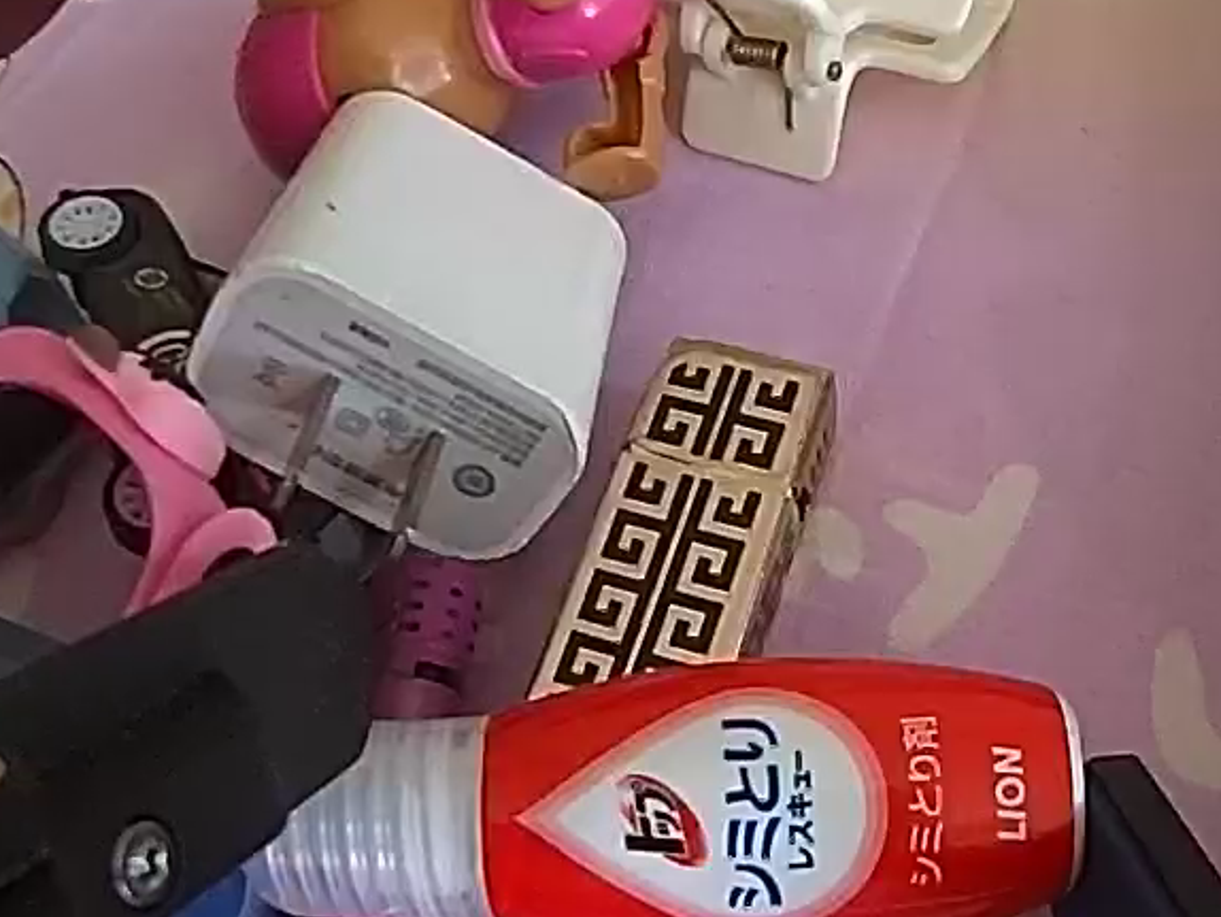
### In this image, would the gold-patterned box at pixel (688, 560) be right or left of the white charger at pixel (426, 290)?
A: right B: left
A

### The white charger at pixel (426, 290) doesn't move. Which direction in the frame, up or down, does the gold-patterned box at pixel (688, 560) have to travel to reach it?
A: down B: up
B

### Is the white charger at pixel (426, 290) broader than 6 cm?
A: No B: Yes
A

